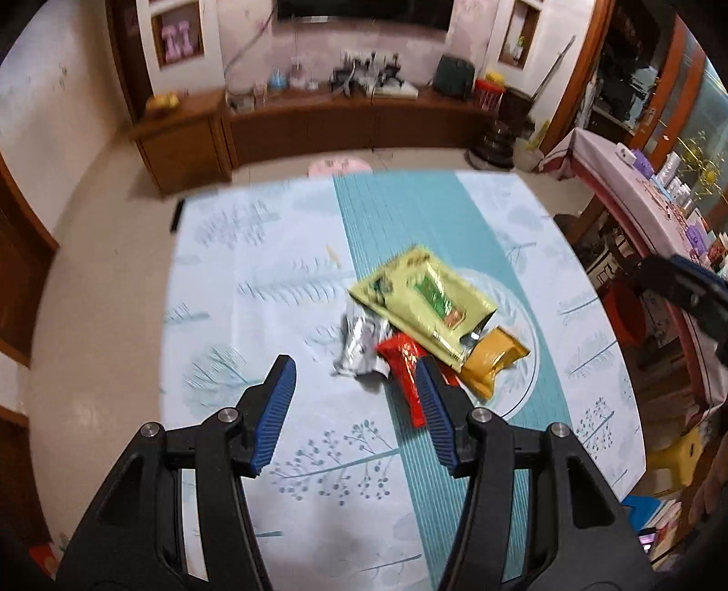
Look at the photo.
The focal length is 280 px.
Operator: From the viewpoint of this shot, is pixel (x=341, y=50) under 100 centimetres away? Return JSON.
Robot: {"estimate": false}
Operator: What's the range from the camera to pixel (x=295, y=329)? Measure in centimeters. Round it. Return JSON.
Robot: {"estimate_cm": 31}
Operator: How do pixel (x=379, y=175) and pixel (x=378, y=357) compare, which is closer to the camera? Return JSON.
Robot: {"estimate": "pixel (x=378, y=357)"}
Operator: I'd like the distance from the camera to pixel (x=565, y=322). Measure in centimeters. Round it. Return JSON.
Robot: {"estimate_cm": 32}
